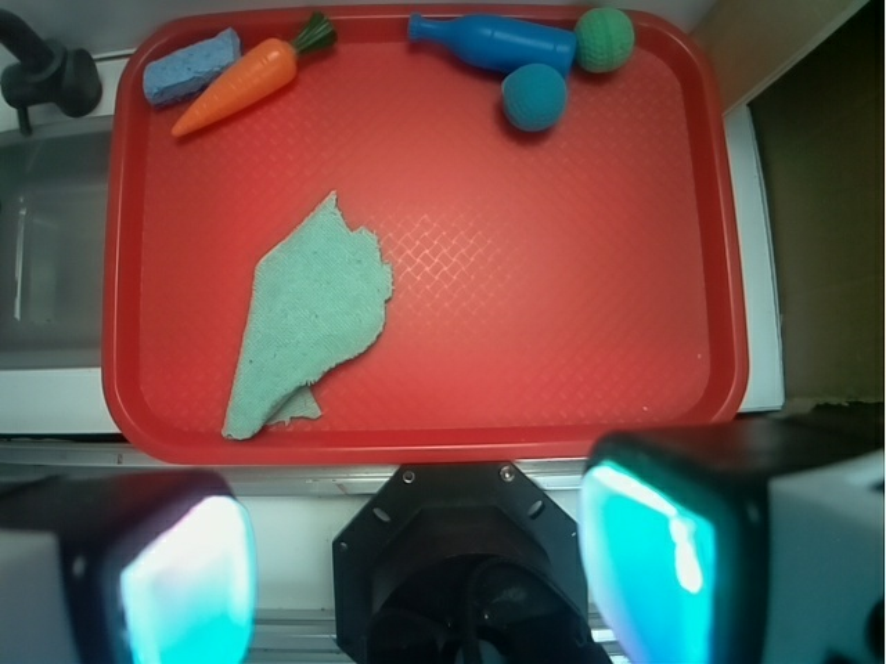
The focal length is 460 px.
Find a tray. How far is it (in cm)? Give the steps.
Position in the image: (554, 318)
Edges: (107, 241), (735, 225)
Apparent span = sqrt((735 - 107)^2 + (241 - 225)^2) = 628 px
Actual span: about 41.5 cm
Distance = focal length * actual span / apparent span = 460 * 41.5 / 628 = 30.4 cm
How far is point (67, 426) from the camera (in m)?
0.294
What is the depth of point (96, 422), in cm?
29.4
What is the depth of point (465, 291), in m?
0.299
